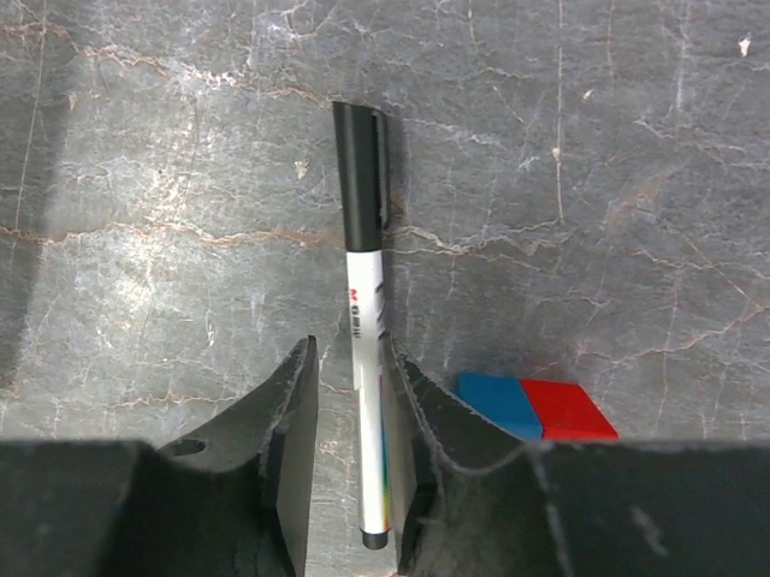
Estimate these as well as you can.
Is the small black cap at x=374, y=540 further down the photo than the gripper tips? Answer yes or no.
Yes.
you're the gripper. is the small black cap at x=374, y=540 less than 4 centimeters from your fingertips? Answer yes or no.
no
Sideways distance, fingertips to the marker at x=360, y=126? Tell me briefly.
Roughly 0.3 centimeters right.
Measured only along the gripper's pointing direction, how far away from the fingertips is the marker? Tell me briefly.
4.1 centimeters.
